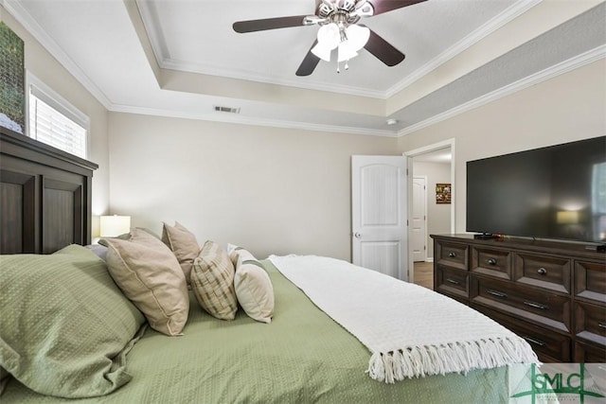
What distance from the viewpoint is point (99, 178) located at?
279 cm

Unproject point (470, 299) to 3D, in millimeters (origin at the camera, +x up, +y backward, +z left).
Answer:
(-850, -2400, -1456)

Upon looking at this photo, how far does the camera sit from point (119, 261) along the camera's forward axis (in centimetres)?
106

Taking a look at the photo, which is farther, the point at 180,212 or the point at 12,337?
the point at 180,212

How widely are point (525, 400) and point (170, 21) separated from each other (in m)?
2.99

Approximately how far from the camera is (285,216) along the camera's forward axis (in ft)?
12.1

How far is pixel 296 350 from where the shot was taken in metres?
0.96

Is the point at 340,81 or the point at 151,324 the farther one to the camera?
the point at 340,81

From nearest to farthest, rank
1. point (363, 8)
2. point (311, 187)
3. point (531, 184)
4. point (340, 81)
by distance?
point (363, 8), point (531, 184), point (340, 81), point (311, 187)

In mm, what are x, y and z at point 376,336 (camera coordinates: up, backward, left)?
(-500, -1025, -273)

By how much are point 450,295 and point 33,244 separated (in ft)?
9.84

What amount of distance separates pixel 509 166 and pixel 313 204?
220 cm

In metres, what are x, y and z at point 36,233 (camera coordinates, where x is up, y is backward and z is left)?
(-0.13, -1.13, 1.09)

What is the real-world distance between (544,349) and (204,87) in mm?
3522

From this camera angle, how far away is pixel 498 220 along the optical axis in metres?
2.43

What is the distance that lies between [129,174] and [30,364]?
2807 mm

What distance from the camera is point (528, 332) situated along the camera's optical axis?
6.40ft

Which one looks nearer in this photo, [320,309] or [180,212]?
[320,309]

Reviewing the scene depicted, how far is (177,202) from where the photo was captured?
327 centimetres

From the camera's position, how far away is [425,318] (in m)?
1.18

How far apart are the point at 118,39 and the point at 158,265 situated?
1.71 metres

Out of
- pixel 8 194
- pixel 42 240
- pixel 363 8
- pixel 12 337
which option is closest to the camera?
pixel 12 337

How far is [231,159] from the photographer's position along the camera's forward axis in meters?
3.48
